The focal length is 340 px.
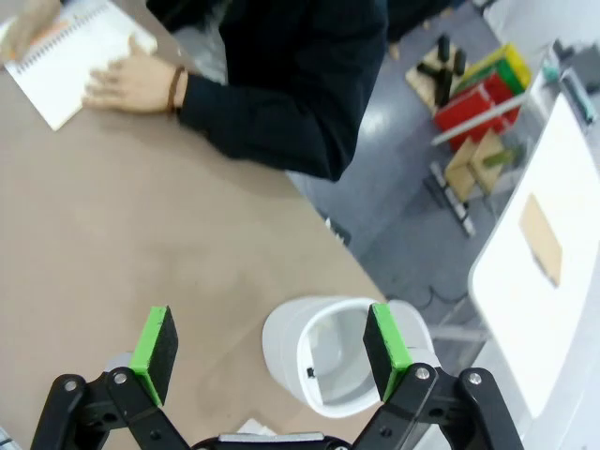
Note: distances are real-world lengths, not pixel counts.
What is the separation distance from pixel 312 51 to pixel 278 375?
0.432 metres

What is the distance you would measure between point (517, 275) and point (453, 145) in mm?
1430

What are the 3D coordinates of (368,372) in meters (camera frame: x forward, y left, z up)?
(0.426, -0.092, -0.184)

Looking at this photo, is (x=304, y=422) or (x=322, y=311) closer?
(x=322, y=311)

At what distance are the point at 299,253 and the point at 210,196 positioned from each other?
0.153 meters

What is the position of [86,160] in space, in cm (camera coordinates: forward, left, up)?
(39.7, 29.2, 10.2)

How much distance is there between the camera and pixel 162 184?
1.432 ft

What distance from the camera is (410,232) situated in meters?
1.734

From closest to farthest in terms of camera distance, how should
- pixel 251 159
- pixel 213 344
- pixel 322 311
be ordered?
pixel 322 311 → pixel 213 344 → pixel 251 159

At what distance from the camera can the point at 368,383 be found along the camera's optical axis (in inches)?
15.81

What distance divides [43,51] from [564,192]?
1.443 m

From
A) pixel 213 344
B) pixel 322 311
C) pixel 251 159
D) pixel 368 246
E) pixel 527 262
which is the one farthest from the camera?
pixel 368 246

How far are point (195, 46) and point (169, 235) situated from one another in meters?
0.454

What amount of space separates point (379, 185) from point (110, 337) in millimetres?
1512

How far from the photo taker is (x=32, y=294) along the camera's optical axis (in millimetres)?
347

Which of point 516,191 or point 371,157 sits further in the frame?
point 371,157

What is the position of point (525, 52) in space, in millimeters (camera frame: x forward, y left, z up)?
(2473, -2207, 1782)

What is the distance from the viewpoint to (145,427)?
2.83 inches

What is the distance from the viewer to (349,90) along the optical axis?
1.384 feet

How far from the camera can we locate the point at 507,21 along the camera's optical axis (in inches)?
94.60

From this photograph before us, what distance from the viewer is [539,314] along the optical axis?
769 millimetres

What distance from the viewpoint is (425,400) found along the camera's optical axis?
83mm

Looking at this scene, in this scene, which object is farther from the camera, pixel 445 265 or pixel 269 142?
pixel 445 265
